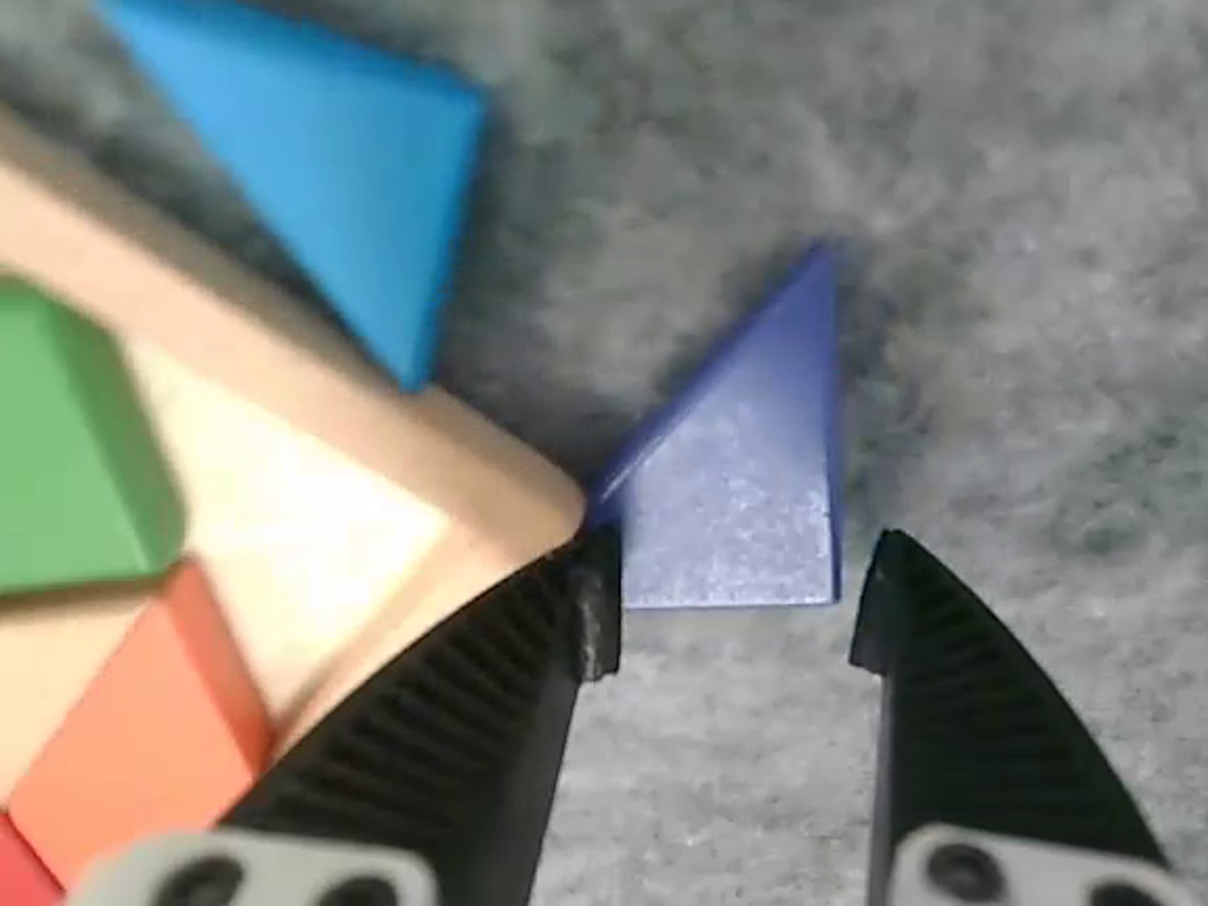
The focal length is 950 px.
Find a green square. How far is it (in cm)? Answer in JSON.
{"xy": [91, 506], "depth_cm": 11.0}
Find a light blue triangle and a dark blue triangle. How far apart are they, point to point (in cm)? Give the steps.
Light blue triangle: pixel (347, 141), depth ≈ 8.9 cm
Dark blue triangle: pixel (720, 491), depth ≈ 11.8 cm
Gap in the image plane ≈ 5.1 cm
Depth gap = 11.8 - 8.9 = 2.9 cm
Distance = √(gap in the image plane² + depth gap²) = √(5.1² + 2.9²) = 5.9 cm
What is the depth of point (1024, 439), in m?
0.12
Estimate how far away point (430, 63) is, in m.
0.09
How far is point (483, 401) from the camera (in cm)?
11.5
